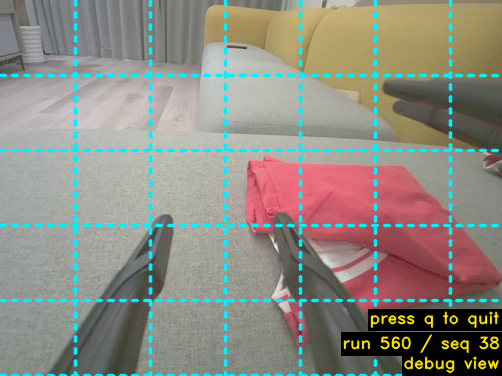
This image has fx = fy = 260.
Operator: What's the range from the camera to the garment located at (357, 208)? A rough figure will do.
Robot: 9 in
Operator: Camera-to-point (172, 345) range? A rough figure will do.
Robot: 6 in
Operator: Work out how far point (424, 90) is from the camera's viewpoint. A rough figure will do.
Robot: 7 in
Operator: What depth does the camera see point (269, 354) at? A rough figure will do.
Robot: 7 in
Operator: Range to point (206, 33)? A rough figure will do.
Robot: 105 in
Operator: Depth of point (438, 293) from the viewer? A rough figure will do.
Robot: 9 in
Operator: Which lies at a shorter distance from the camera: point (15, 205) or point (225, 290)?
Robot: Point (225, 290)
